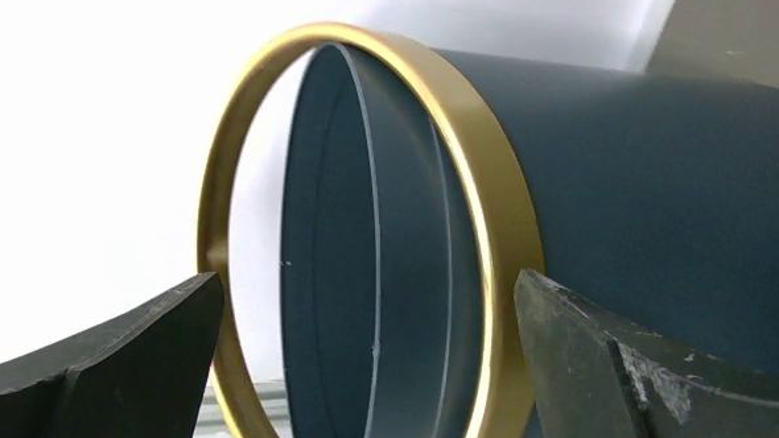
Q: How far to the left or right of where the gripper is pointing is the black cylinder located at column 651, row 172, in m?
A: Right by 0.098m
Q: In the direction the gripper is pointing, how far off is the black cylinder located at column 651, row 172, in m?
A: Approximately 0.045m
